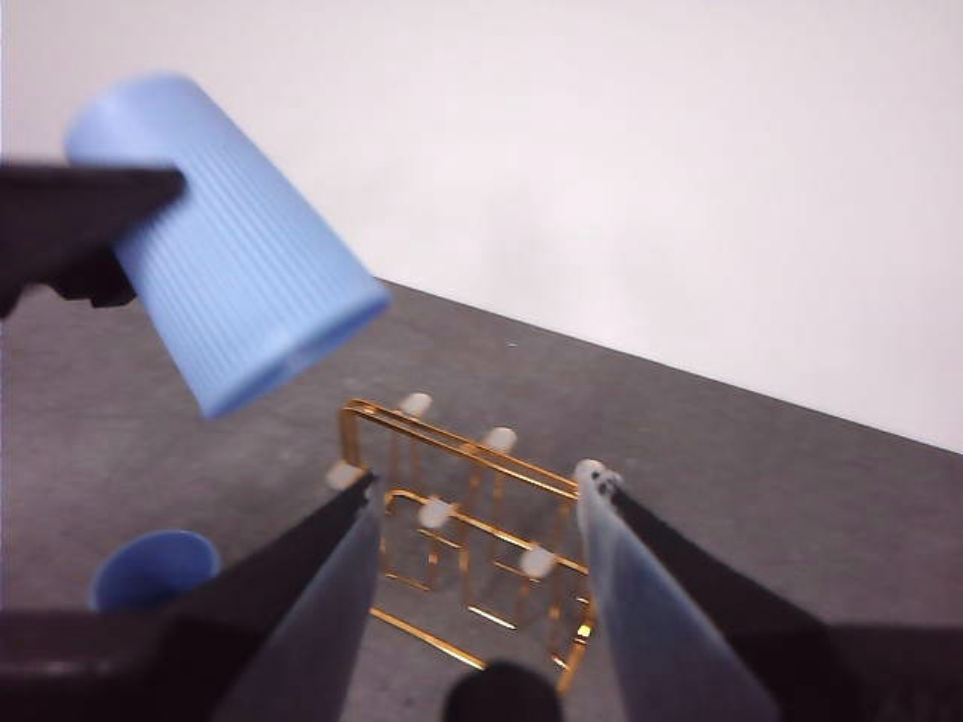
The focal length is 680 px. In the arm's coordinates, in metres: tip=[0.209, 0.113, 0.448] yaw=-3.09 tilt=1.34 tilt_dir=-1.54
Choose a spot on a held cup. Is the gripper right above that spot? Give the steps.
Held cup: pixel (223, 241)
Where the gripper would land: below the image
Gap right in the image ≈ -0.088 m
Gap up in the image ≈ 0.118 m
Image right, in the arm's axes = (cos(yaw), sin(yaw)) = (cos(-3.09), sin(-3.09)) = (-0.999, -0.052)
Image up, in the arm's axes = (-sin(yaw), cos(yaw)) = (0.052, -0.999)
Move = gap right × image right + gap up × image up = -0.088 × (-0.999, -0.052) + 0.118 × (0.052, -0.999) = (0.094, -0.113) m
Goal = tip + move = (0.209, 0.113) + (0.094, -0.113) = (0.303, 0.000) m
Distance to move = √(0.094² + (-0.113)²) = 0.147 m
Lined up (within 0.02 m)? 0.147 ≥ 0.02, so no
